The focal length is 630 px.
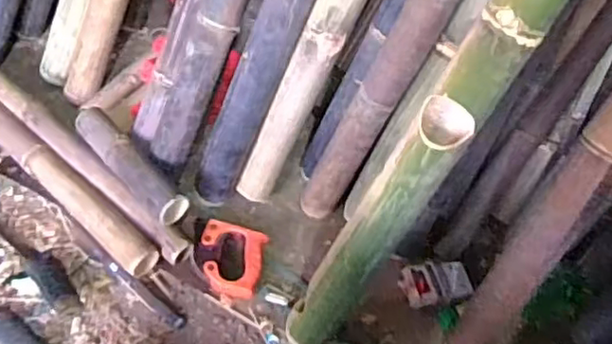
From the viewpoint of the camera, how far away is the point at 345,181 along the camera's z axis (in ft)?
3.375

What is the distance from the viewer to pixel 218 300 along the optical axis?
97.3 centimetres

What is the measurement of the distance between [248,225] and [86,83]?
0.398 m

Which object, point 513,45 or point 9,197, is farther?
point 9,197

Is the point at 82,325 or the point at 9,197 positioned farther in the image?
the point at 9,197

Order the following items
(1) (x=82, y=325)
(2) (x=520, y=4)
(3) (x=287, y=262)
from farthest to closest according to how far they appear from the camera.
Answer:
(3) (x=287, y=262), (1) (x=82, y=325), (2) (x=520, y=4)

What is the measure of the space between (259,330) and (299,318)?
2.94 inches

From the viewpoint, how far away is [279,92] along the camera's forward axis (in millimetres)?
964

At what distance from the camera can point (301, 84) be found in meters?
0.941

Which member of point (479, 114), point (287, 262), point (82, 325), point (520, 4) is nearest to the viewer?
point (520, 4)

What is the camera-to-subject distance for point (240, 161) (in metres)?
1.019

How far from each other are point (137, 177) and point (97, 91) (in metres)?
0.265

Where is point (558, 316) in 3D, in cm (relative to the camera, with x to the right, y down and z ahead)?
(37.9, 21.5, 99.4)

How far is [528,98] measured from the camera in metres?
1.016

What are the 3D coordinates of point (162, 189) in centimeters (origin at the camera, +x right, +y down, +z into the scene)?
(-22.2, 2.5, 96.8)

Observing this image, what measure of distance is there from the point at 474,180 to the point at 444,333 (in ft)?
0.783

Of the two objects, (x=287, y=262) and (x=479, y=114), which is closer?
(x=479, y=114)

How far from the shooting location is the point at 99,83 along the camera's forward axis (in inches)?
45.00

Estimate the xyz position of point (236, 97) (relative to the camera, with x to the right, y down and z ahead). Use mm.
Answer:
(-107, -116, 952)

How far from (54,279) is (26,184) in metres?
0.213

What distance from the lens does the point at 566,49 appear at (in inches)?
38.34

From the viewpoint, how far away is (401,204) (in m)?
0.747

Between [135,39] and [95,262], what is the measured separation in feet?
1.711
